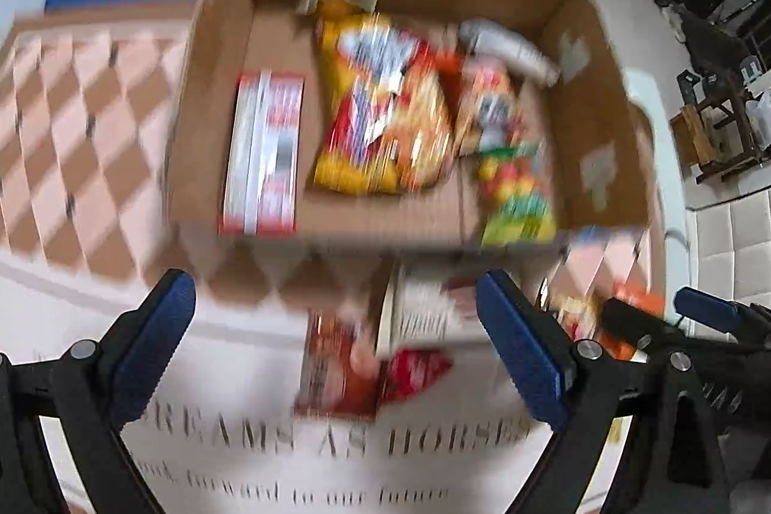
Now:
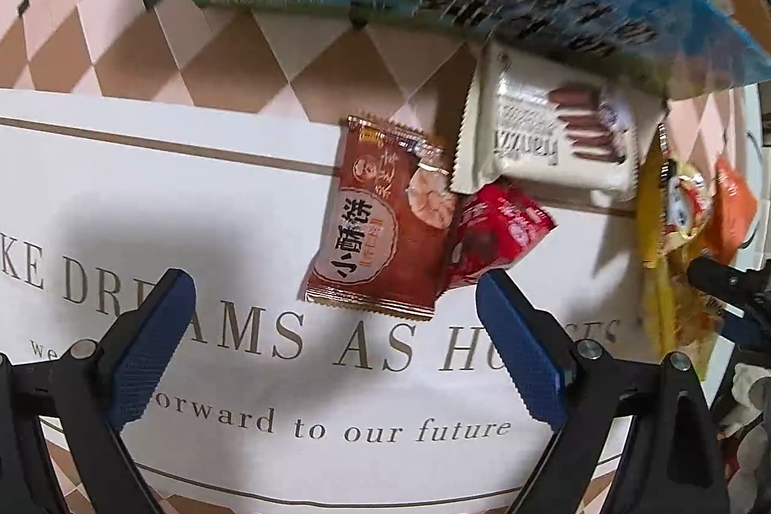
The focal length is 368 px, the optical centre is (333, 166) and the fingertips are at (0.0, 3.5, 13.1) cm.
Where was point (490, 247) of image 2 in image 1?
[402, 388]
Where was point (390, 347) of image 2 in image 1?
[350, 442]
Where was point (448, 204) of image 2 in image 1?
[375, 363]
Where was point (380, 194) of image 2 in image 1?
[334, 356]
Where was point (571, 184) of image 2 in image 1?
[457, 343]
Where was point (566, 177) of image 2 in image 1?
[453, 340]
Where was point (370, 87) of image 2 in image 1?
[326, 291]
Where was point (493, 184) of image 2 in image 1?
[401, 352]
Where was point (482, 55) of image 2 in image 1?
[395, 270]
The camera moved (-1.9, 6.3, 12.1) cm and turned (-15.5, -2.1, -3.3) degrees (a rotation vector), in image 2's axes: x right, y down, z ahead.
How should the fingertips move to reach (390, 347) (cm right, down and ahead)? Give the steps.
Match in image 1: (350, 442)
Lens distortion: too large to triangulate
Depth ≈ 18.2 cm
Right of the camera ≈ 3.1 cm
Down from the camera ≈ 9.9 cm
Offset = (right, down, depth) − fingertips = (3.1, 9.9, 18.2) − (0.0, 3.5, 13.1) = (3.1, 6.4, 5.1) cm
Would the fingertips close on that exact spot? no
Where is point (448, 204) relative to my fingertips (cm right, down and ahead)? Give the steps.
Match in image 1: (375, 363)
Lens distortion: noticeable, but triangulation still works here
Corrected for the turn = (375, 363) rotated by (15.5, 2.1, 3.3) degrees = (376, 251)
Shift in x = 376 − 448 = -72 px
Pixels from centre = 376 − 333 = 43 px
Depth = (focal length × move right − pixels from centre × move ahead) ÷ shift = (368 × (-1.9) − 43 × 12.1) ÷ (-72) = (-699.2 − 520.3) ÷ (-72) = -1219.5 ÷ (-72) = 16.9 cm
Right of the camera ≈ 5.5 cm
Down from the camera ≈ 1.8 cm
Offset = (right, down, depth) − fingertips = (5.5, 1.8, 16.9) − (0.0, 3.5, 13.1) = (5.5, -1.7, 3.8) cm
Would the fingertips close on that exact spot? no
